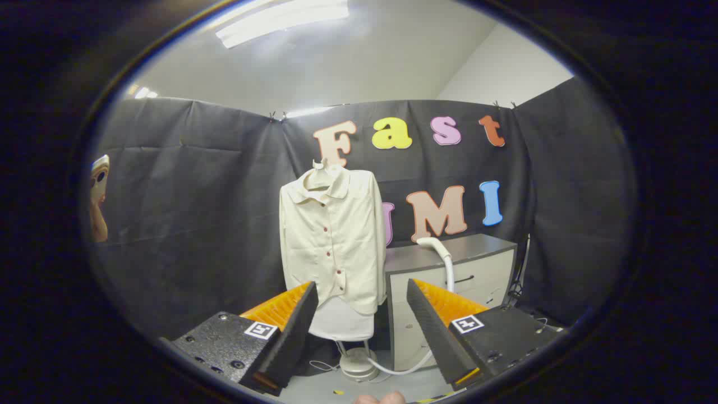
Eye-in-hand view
Point 405,139 and the grey cabinet near 482,246 differ in depth, and the closer of them is the grey cabinet near 482,246.
Between the white mannequin form near 343,322 and point 378,182, the one that lies farther from the camera is point 378,182.
From the lens, the cream button-up shirt near 331,235 is about 66.6 cm away.
From the lens, point 255,272 is about 76.9 cm away.
Ranking point 288,123 and point 350,192 by depth, the farther comes out as point 288,123.
Measured point to point, the cream button-up shirt near 331,235 and the grey cabinet near 482,246 are 62.1 cm apart.
Seen from the camera, point 463,245 lies at a depth of 71.6 cm.
The picture puts point 243,150 at a depth of 81.1 cm.
